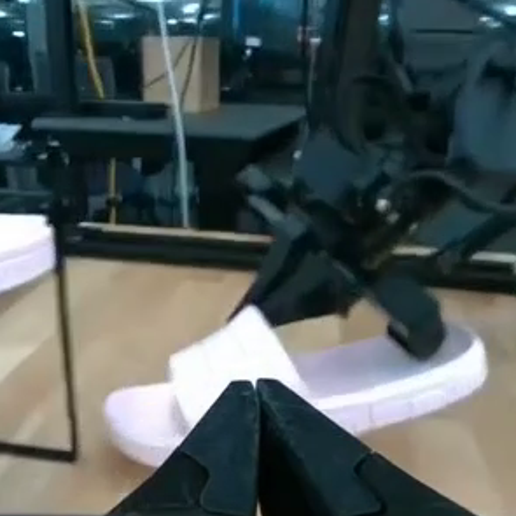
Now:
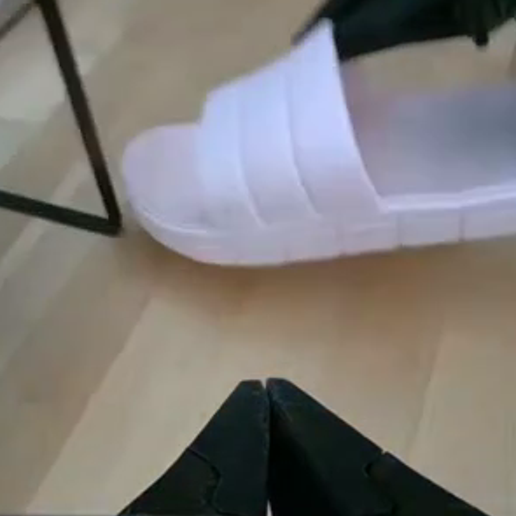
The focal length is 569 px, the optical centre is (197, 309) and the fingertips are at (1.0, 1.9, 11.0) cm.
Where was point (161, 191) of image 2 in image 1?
[135, 421]
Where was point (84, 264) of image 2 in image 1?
[50, 484]
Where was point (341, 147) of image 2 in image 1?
[285, 372]
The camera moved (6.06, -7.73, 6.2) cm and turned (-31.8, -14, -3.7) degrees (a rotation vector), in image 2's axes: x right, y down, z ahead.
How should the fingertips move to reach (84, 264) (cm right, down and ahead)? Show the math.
Same point in image 1: (50, 484)
Lens distortion: small
Without the rotation = (50, 484) rotated by (31.8, 14, 3.7) degrees = (196, 153)
Parallax in x = 196 - 84 = 112 px
Pixels from centre = 196 - 197 = -1 px
Depth = (focal length * move right - pixels from centre * move ahead) / parallax = (569 * 6.06 - (-1) * 6.2) / 112 = (3448.14 - (-6.2)) / 112 = 3454.34 / 112 = 30.8 cm
Right of the camera = (x - centre x) * depth / focal length = (84 - 197) * 30.8 / 569 = -6.1 cm
Down from the camera = (y - centre y) * depth / focal length = (264 - 309) * 30.8 / 569 = -2.4 cm
Offset = (right, down, depth) - fingertips = (-6.1, -2.4, 30.8) - (1.0, 1.9, 11.0) = (-7.1, -4.3, 19.8) cm
Between the fingers? no
